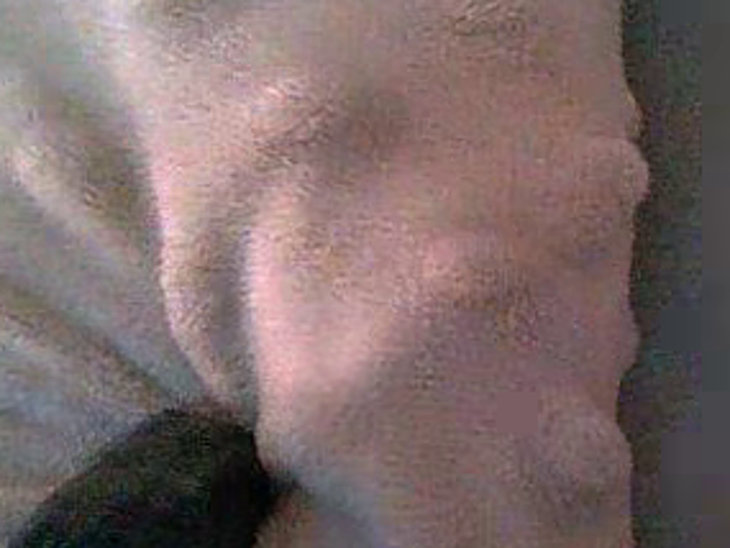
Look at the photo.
Please compute the straight-line distance between pixel (569, 62) and the pillow at pixel (411, 364). Answer in m. Leave out the unit. 0.038
How far is pixel (692, 528) located from pixel (715, 498) in m? Leave out the unit. 0.005
how far pixel (98, 188) from pixel (113, 469)
Answer in m. Leave out the unit. 0.029
Determine the distance from pixel (339, 298) to pixel (32, 321). Answer in m. Leave out the unit. 0.032
Is the pillow at pixel (411, 364) more distant from the camera than 0.05m? (yes/no) yes
How far is pixel (113, 469) from where the picture was taken in m? Leave out the unit. 0.084
Estimate how far from the lens pixel (32, 321) is. Answer in m. Leave out the unit. 0.102
Estimate the camera's range to pixel (98, 188). Answer in m. Leave out the unit. 0.101
